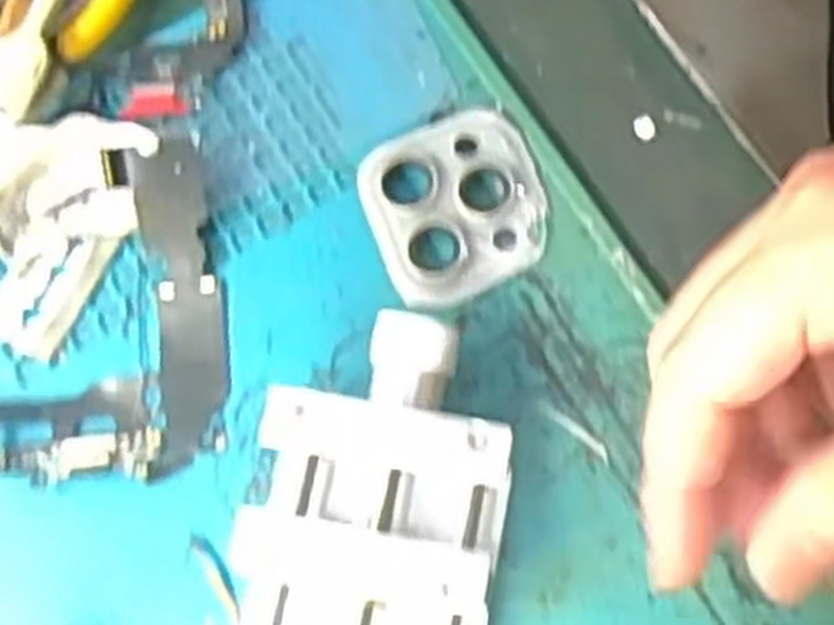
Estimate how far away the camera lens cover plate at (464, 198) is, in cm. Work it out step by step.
Edges: (422, 125), (492, 290)
True size ~ 4.8 cm
Apparent size = sqrt((492 - 422)**2 + (290 - 125)**2) = 179 px
Focal length ~ 1120 px
Depth = focal length * true size / apparent size = 1120 * 4.8 / 179 = 30.0 cm
